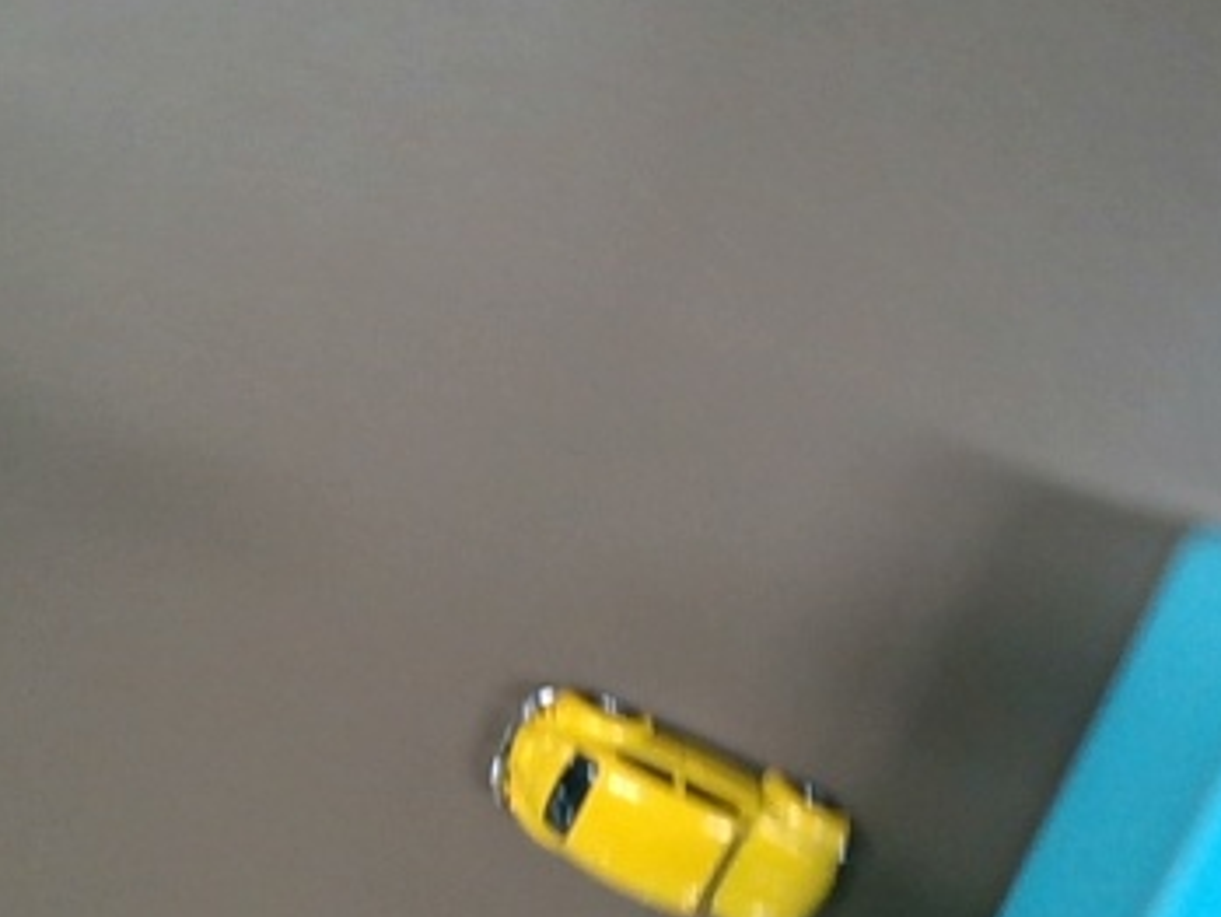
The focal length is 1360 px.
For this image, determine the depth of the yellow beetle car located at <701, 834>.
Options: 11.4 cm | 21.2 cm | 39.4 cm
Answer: 39.4 cm
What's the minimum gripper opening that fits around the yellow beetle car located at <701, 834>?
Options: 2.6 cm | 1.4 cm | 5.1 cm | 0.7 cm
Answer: 5.1 cm
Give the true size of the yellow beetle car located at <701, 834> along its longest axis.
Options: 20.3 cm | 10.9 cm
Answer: 10.9 cm
